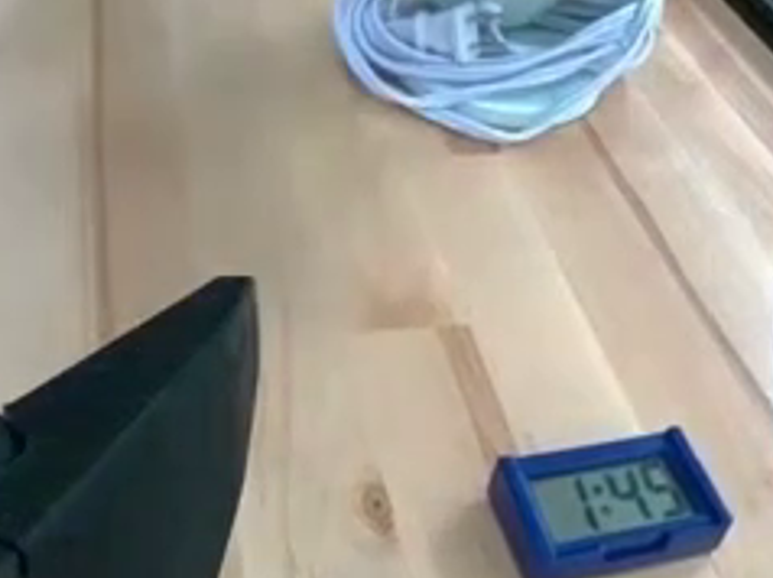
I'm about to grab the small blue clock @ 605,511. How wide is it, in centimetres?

About 4 centimetres.

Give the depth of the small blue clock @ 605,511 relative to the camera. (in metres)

Looks like 0.30 metres.

